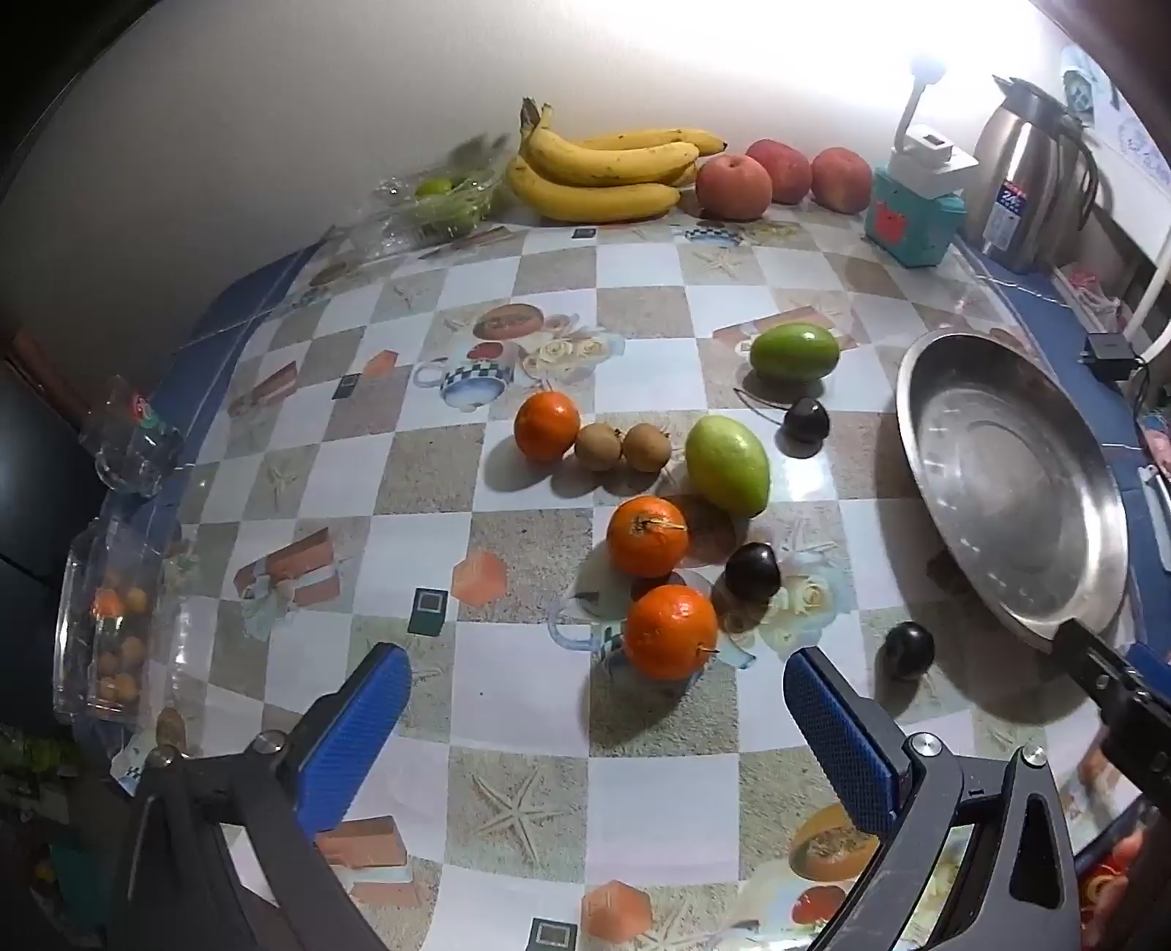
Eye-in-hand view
In the real world, how wide is the orange at [668, 638]? Tell me briefly.

Looks like 3.7 centimeters.

Compare the depth of the teal box and the green fruit at [725, 453]; which is closer to the camera? Tell me briefly.

The green fruit.

The teal box at [913, 226] is how far from the green fruit at [725, 453]? Answer in a sentence.

I get 33.3 centimeters.

Checking: how far is the orange at [668, 638] from my camera right now? Tell me briefly.

Close to 16.4 centimeters.

